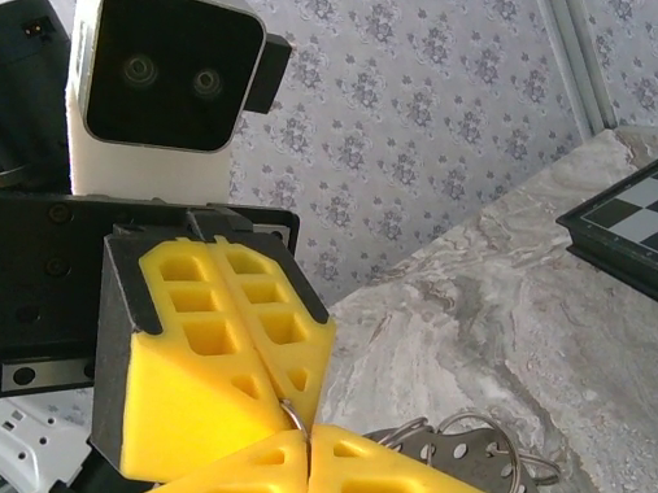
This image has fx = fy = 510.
Which is farther out, the spot at pixel 95,457 or the spot at pixel 636,212? Answer: the spot at pixel 636,212
Find the distance between the spot at pixel 22,264 and the camera. Answer: 0.132 meters
Is the spot at pixel 295,297 in front of the spot at pixel 29,69, as seen from the camera? Answer: yes
I need the depth offset of the spot at pixel 92,179 relative to the spot at pixel 300,478, please. Answer: 0.080 meters
Can you measure the spot at pixel 29,69 to the spot at pixel 636,212? Answer: 0.526 meters
Using depth, how far is the spot at pixel 95,457 from the spot at pixel 22,264? Answer: 0.359 meters
